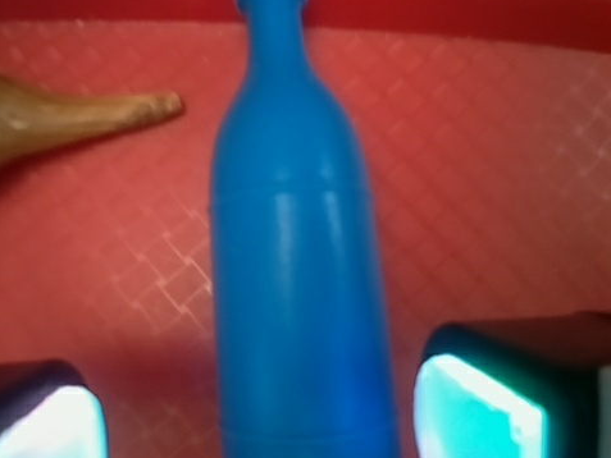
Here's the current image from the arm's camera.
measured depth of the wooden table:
no wooden table in view
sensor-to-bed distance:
not found
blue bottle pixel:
(299, 274)
